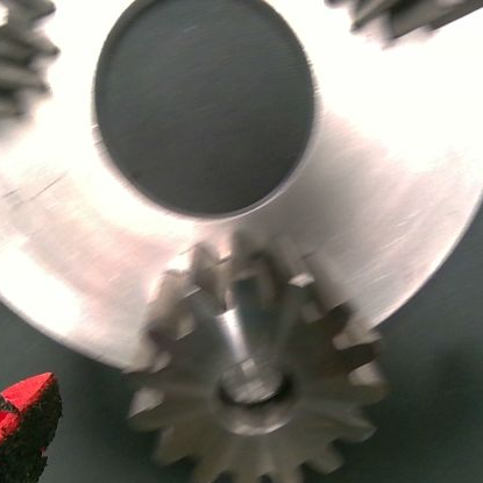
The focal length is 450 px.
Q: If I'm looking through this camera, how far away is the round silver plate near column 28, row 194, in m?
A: 0.099 m.
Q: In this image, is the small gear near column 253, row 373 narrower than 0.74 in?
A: No.
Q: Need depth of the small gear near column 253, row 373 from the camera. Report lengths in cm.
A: 8.9 cm.
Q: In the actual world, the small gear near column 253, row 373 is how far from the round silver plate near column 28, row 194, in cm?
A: 6.3 cm.
